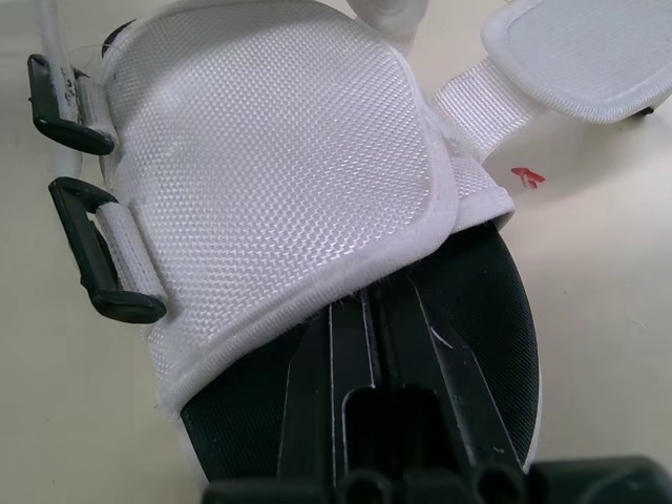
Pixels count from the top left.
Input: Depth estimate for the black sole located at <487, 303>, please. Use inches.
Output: 3.8 in
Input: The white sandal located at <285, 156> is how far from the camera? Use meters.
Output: 0.098 m
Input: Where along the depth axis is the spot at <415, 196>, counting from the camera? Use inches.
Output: 3.5 in
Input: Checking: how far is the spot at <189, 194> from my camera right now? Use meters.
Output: 0.099 m
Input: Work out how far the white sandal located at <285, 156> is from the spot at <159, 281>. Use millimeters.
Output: 40 mm
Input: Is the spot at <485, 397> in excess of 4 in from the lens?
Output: no
